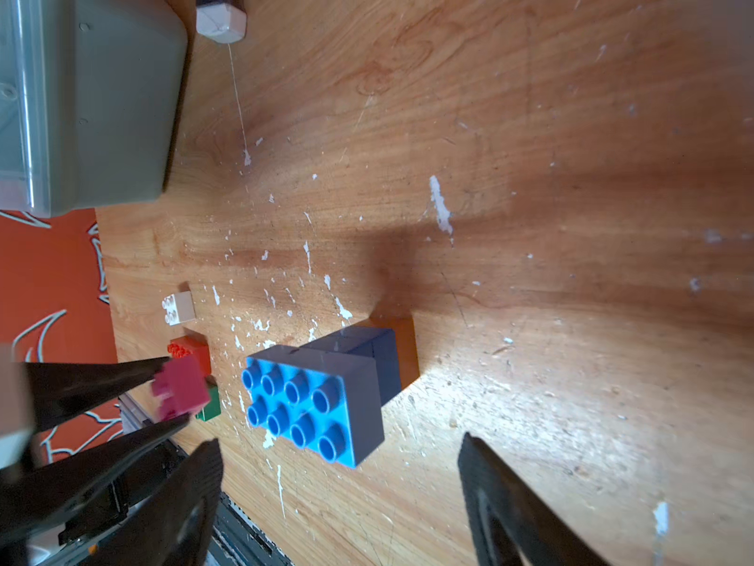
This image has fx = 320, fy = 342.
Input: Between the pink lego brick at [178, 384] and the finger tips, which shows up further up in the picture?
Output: The pink lego brick at [178, 384]
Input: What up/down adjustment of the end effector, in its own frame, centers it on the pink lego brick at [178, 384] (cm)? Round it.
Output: Down: 5 cm
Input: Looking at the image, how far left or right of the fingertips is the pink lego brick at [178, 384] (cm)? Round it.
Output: Left: 10 cm
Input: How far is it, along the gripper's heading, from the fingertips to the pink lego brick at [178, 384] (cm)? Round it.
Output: ~8 cm
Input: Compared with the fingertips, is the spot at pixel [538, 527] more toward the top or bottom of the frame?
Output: Bottom
